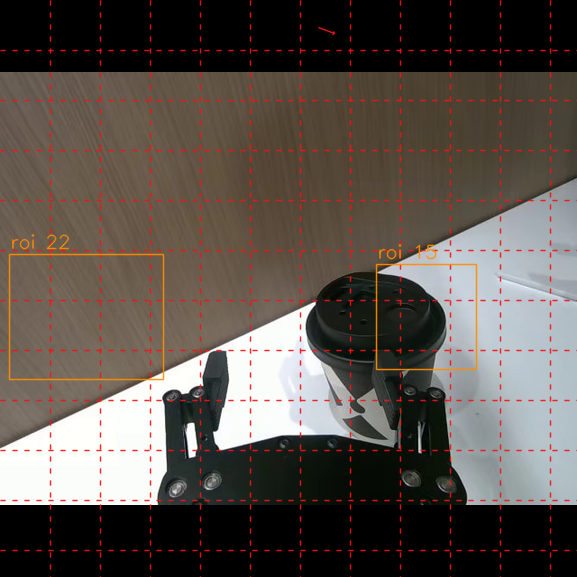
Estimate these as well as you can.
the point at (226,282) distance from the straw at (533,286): 0.312 meters
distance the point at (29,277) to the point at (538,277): 0.480 meters
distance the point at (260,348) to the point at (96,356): 0.162 meters
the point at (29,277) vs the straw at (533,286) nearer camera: The point at (29,277)
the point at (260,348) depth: 0.373 meters
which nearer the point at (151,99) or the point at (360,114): The point at (151,99)
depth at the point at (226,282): 0.379 meters
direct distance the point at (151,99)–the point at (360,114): 0.208 meters
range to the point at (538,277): 0.360 meters
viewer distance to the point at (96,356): 0.346 meters
